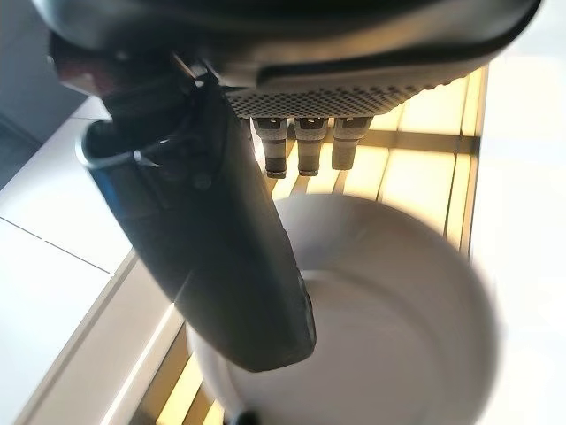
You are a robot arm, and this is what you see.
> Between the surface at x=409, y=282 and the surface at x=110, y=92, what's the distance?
Around 0.131 meters.
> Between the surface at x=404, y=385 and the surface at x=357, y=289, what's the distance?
Around 0.053 meters.
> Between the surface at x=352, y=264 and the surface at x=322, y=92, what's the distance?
Around 0.082 meters.
